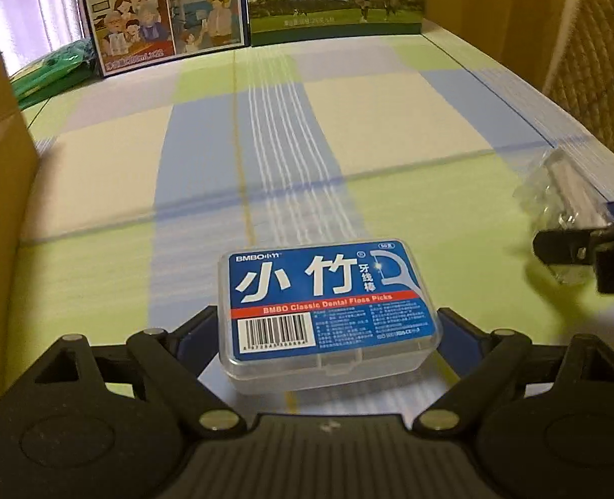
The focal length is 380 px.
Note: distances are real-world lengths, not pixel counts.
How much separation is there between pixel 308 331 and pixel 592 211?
164 mm

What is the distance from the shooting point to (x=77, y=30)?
1.06 meters

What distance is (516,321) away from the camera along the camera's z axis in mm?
192

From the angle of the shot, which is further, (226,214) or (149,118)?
(149,118)

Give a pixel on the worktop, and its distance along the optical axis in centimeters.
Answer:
[383,126], 32.8 centimeters

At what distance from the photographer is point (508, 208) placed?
25.3 cm

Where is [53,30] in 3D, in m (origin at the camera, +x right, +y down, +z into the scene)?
(-1.006, -0.809, 1.016)

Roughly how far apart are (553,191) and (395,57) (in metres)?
0.36

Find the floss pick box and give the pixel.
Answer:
[328,302]

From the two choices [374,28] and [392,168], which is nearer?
[392,168]

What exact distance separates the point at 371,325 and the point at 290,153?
0.21 m

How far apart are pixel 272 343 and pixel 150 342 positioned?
0.04 metres

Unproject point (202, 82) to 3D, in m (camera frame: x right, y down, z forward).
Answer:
(-0.129, -0.197, 0.406)

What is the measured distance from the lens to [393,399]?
0.556ft

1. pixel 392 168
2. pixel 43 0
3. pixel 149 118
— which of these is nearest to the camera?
pixel 392 168

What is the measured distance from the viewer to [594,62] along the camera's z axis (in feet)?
1.87

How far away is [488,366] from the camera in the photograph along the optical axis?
0.08 m

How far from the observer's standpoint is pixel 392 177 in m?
0.28

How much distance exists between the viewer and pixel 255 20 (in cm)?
44.9
